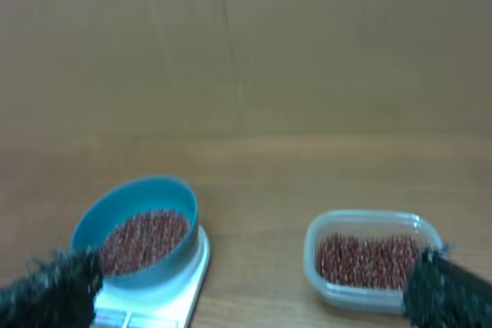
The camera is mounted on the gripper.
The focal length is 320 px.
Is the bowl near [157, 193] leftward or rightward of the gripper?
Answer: Left.
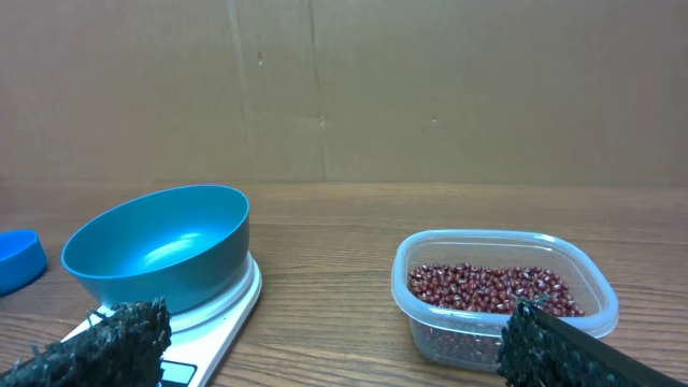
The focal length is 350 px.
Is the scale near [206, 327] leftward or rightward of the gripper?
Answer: Left.
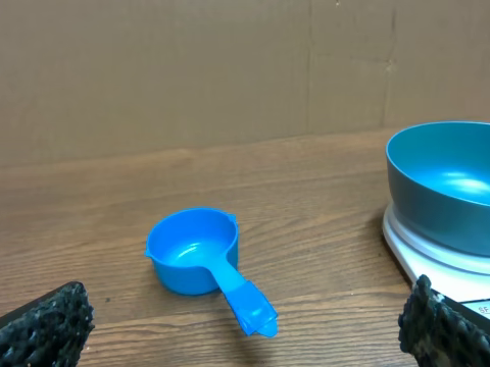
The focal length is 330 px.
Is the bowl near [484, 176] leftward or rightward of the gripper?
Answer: Right.
